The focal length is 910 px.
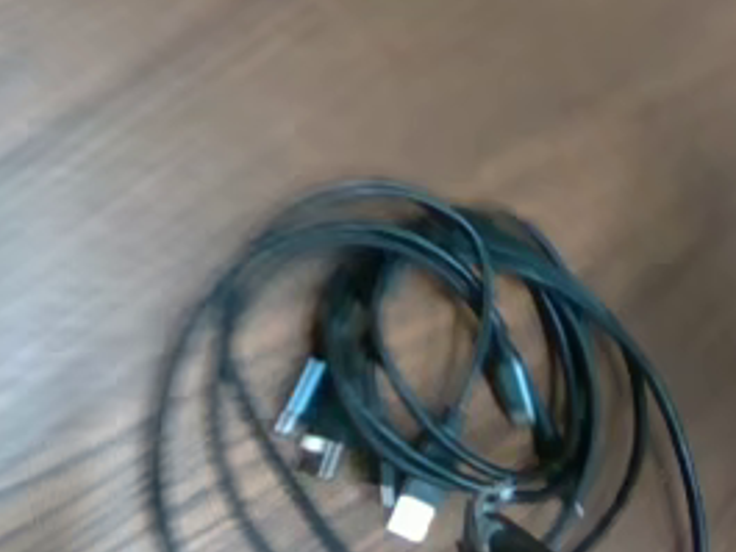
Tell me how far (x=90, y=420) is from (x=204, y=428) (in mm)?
39

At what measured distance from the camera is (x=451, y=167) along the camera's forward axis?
0.364m

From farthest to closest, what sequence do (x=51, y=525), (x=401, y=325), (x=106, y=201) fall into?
(x=401, y=325) → (x=106, y=201) → (x=51, y=525)

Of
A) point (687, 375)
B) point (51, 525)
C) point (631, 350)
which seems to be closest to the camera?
point (51, 525)

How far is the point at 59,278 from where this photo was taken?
0.286 meters

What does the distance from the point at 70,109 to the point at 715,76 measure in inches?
11.61

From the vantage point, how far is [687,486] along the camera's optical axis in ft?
1.274

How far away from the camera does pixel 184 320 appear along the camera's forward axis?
30.4 centimetres

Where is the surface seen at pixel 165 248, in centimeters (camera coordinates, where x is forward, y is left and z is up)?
(30.4, 7.0, 0.9)

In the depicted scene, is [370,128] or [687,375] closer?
[370,128]

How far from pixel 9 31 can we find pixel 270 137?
0.328ft

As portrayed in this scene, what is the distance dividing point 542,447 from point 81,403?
0.578 ft

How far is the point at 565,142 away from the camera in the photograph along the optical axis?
39.2 cm

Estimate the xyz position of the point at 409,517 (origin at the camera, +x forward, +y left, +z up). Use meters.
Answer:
(0.333, -0.013, -0.086)

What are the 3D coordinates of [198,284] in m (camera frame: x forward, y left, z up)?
(0.308, 0.059, -0.003)

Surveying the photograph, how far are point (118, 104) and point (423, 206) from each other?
4.78 inches

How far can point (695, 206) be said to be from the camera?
0.420m

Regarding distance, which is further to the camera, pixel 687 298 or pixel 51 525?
pixel 687 298

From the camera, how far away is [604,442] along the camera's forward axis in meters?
0.378

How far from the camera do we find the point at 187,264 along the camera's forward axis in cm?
30.7

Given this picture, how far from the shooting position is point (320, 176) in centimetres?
33.6

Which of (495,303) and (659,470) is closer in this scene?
(495,303)

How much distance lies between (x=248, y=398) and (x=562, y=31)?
211mm
